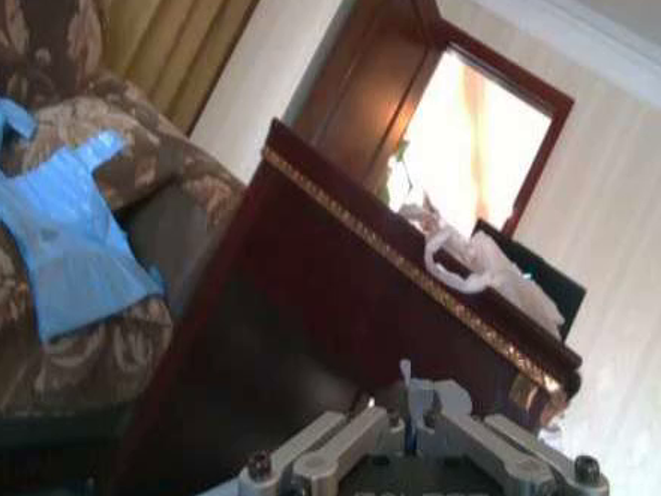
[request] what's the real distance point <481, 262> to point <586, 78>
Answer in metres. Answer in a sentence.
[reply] They're about 2.79 meters apart.
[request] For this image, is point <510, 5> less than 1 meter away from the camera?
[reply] no
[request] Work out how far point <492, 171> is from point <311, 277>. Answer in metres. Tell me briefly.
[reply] Somewhere around 2.64 meters.
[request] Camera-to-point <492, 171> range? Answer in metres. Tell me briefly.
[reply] Roughly 3.06 meters.
